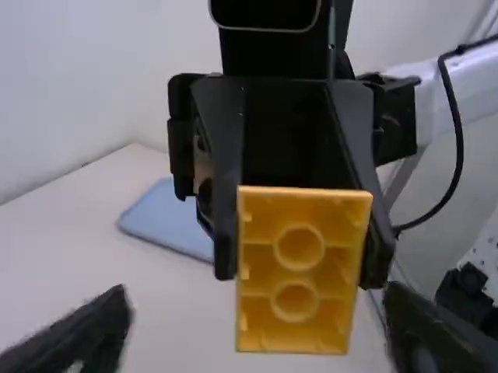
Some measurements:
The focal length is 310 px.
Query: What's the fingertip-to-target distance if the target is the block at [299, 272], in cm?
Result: 3.1 centimeters
